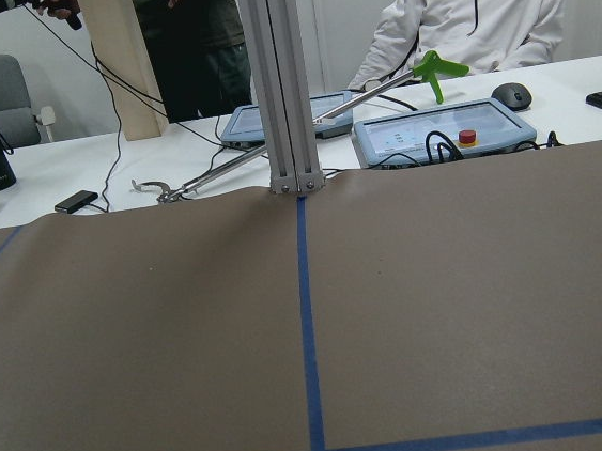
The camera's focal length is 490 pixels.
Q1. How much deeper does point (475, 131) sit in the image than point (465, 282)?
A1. around 15.7 in

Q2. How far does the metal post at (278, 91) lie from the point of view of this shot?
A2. around 22.5 in

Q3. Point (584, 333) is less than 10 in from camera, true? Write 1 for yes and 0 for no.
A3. 0

